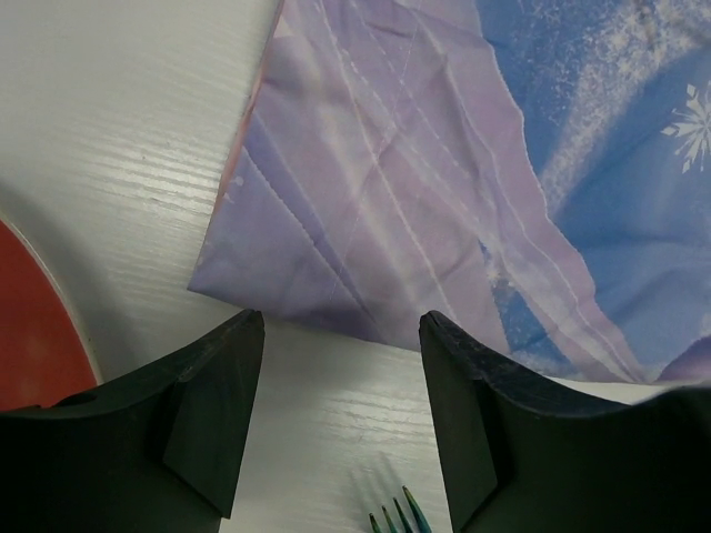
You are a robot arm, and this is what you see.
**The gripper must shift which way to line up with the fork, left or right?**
It's right for the fork.

